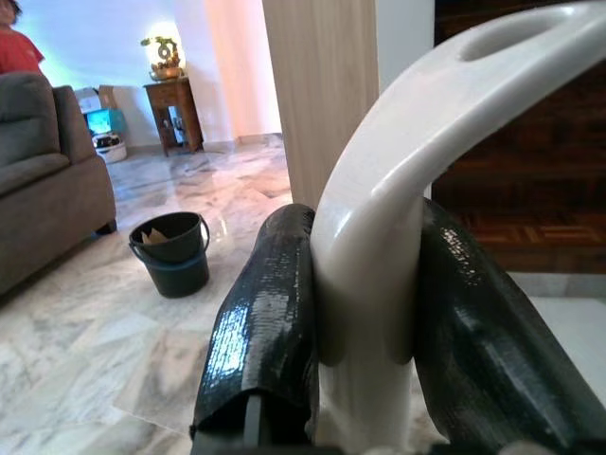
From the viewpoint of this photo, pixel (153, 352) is 50.2 inches away.
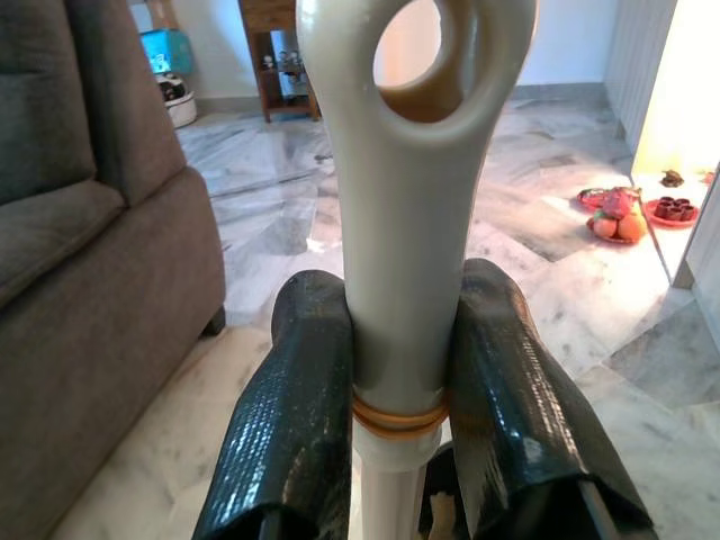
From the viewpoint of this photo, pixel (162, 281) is 37.1 inches away.
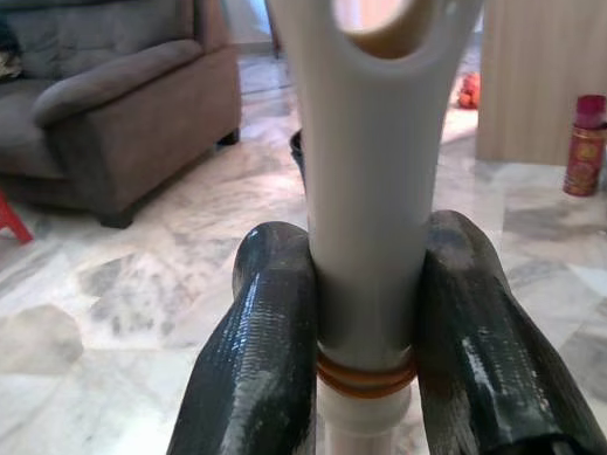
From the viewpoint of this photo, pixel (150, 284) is 59.3 inches away.
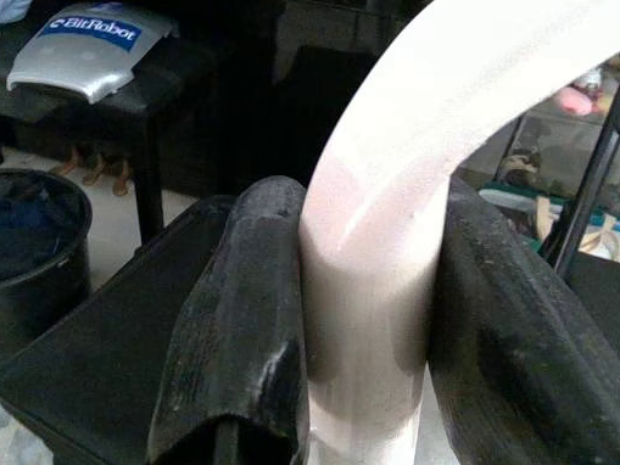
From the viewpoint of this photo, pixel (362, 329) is 2.8 inches away.
